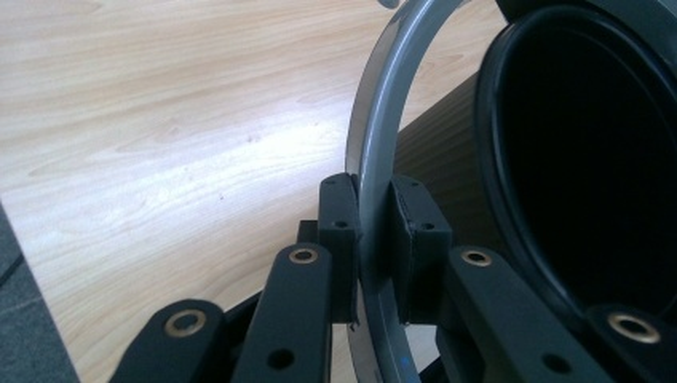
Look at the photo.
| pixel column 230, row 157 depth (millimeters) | 409 |
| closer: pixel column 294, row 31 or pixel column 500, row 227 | pixel column 500, row 227 |
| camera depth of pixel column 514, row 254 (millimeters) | 185 |
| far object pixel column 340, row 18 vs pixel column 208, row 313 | pixel column 340, row 18 |
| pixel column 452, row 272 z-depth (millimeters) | 69 |
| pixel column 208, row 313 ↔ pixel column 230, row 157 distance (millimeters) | 370 |
